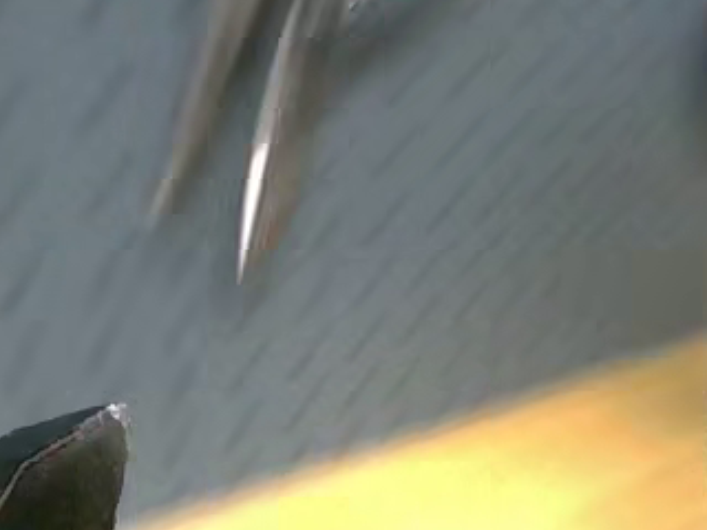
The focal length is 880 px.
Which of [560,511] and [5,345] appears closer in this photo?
[5,345]

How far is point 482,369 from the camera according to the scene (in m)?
0.367

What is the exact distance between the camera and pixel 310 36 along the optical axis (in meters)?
0.243

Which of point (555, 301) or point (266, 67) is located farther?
point (555, 301)

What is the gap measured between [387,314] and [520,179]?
0.069 meters

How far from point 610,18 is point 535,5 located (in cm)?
3.8

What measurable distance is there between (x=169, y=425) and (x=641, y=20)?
0.713 ft

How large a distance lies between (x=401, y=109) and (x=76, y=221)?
0.344 feet

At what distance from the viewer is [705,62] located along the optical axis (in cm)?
35.3

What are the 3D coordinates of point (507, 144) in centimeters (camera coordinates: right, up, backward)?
(5.3, 4.1, -31.1)

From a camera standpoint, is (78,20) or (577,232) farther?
(577,232)

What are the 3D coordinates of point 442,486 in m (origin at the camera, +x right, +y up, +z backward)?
(0.036, -0.090, -0.347)

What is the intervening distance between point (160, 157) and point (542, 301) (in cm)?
19.0

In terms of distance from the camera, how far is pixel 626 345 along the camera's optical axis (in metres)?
0.422

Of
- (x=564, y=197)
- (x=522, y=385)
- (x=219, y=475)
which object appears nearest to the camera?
(x=219, y=475)

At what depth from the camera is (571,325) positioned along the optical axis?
388mm

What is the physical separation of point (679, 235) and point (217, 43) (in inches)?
10.08

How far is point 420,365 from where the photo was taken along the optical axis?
342 millimetres

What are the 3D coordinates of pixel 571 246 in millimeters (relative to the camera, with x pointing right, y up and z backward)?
(88, 7, -360)

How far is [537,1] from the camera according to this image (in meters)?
0.287

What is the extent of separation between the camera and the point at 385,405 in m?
0.341

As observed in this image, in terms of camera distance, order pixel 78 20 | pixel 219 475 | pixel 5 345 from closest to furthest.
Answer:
pixel 78 20 < pixel 5 345 < pixel 219 475

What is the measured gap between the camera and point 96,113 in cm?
22.1
